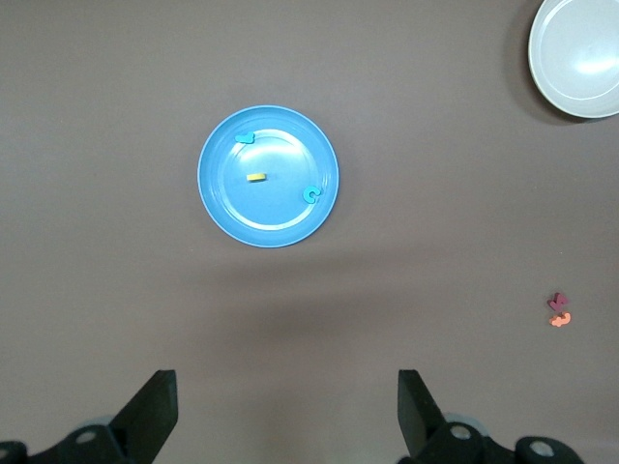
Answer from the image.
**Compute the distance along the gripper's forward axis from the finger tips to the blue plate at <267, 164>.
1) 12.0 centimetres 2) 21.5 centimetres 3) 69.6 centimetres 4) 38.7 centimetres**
4

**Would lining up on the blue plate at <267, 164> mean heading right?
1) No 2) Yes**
1

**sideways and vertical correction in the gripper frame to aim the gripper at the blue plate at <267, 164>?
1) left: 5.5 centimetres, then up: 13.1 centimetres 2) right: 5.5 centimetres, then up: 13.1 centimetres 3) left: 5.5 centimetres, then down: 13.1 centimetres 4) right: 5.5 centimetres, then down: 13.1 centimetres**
1

